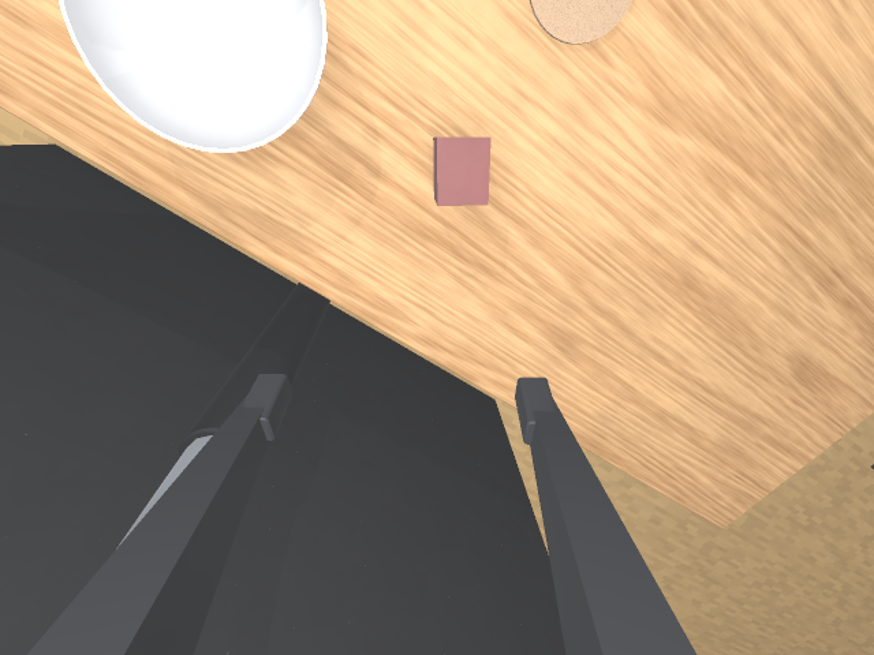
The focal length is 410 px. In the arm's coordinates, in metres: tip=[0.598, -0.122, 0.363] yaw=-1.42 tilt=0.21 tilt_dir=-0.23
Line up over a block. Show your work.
Block: pixel (462, 171)
Going straight down, the gripper lands at: (404, 208)
Error right in the picture ≈ 0.050 m
Error up in the picture ≈ 0.039 m
Picture right, in the arm's axes = (cos(yaw), sin(yaw)) = (cos(-1.42), sin(-1.42)) = (0.150, -0.989)
Picture up, in the arm's axes = (-sin(yaw), cos(yaw)) = (0.989, 0.150)
Move = error right × picture right + error up × picture up = 0.050 × (0.150, -0.989) + 0.039 × (0.989, 0.150) = (0.046, -0.044) m
Target = tip + move = (0.598, -0.122) + (0.046, -0.044) = (0.644, -0.166) m
Length of the move = √(0.046² + (-0.044)²) = 0.064 m
Lined up to begin with (within 0.02 m)? 0.064 ≥ 0.02, so no
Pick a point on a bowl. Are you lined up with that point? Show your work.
Bowl: pixel (205, 64)
Going straight down, the gripper lands at: (404, 208)
Error right in the picture ≈ -0.167 m
Error up in the picture ≈ 0.119 m
Picture right, in the arm's axes = (cos(yaw), sin(yaw)) = (cos(-1.42), sin(-1.42)) = (0.150, -0.989)
Picture up, in the arm's axes = (-sin(yaw), cos(yaw)) = (0.989, 0.150)
Move = error right × picture right + error up × picture up = -0.167 × (0.150, -0.989) + 0.119 × (0.989, 0.150) = (0.093, 0.183) m
Target = tip + move = (0.598, -0.122) + (0.093, 0.183) = (0.691, 0.061) m
Length of the move = √(0.093² + 0.183²) = 0.205 m
Lined up (within 0.02 m)? 0.205 ≥ 0.02, so no
